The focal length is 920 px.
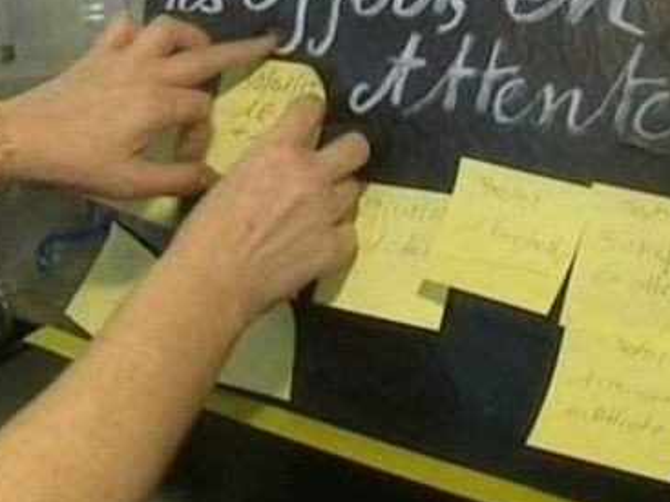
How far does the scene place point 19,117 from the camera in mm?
622

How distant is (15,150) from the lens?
619 millimetres

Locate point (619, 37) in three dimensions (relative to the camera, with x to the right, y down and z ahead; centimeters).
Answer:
(16, -12, 54)

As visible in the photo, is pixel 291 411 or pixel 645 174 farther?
pixel 291 411

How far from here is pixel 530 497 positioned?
23.5 inches

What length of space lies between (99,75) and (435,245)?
0.84ft

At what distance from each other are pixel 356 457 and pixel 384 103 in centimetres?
24

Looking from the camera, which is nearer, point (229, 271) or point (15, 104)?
point (229, 271)

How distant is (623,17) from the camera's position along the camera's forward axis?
21.0 inches

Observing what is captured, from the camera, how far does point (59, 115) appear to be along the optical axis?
615 millimetres

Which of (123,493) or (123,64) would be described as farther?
(123,64)

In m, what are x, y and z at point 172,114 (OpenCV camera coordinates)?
(-0.11, -0.09, 0.62)

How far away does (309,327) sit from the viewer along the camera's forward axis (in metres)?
0.65

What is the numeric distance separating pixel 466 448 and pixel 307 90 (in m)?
0.26

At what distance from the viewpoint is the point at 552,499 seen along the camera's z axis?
1.94 ft

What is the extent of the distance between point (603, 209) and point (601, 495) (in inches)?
6.8

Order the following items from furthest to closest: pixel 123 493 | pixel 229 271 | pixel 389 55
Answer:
1. pixel 389 55
2. pixel 229 271
3. pixel 123 493

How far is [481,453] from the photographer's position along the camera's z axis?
0.61 metres

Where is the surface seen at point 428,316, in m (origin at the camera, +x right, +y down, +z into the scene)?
(0.06, 0.04, 0.60)

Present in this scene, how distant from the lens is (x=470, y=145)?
0.58 meters

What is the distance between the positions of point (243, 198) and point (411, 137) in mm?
128

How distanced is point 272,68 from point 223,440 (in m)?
0.27

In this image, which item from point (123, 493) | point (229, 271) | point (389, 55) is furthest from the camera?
point (389, 55)
